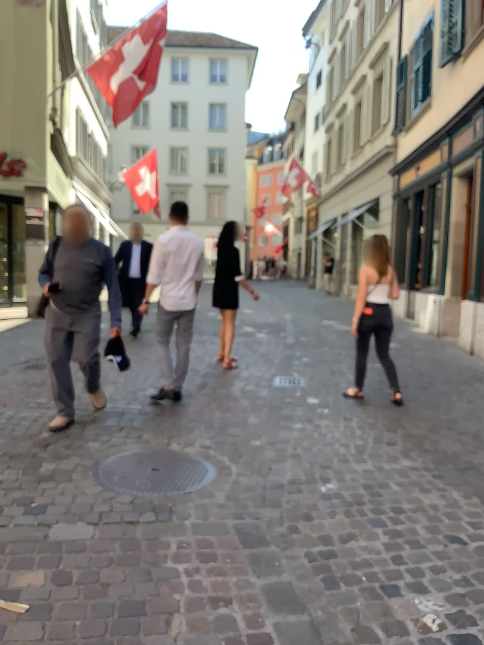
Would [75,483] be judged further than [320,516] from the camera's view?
Yes

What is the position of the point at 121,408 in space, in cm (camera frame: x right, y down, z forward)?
(-102, 73, 452)

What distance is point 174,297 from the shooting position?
186 inches

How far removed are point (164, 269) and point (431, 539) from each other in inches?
120

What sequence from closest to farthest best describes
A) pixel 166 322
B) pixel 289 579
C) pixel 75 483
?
pixel 289 579 < pixel 75 483 < pixel 166 322

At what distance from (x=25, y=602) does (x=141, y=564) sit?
18.5 inches

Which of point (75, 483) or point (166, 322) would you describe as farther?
point (166, 322)

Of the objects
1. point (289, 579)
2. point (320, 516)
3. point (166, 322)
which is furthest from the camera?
point (166, 322)

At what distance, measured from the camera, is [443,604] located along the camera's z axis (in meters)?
2.10

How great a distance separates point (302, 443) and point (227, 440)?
21.3 inches

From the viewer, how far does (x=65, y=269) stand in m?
3.96

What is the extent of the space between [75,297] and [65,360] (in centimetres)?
47

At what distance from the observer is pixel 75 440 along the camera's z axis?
371 cm

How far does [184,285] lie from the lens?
15.4ft

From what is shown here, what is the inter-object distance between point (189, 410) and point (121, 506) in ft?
5.94

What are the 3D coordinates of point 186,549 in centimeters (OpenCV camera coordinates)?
(-25, 102, 242)

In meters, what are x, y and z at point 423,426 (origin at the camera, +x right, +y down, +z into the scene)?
(1.43, 0.83, 4.28)

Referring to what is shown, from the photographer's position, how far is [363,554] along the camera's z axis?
2438 mm

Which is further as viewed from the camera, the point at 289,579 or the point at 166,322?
the point at 166,322

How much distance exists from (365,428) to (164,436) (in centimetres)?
155

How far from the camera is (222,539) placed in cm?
252

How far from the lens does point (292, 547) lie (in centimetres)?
249

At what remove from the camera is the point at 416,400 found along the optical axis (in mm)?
4973
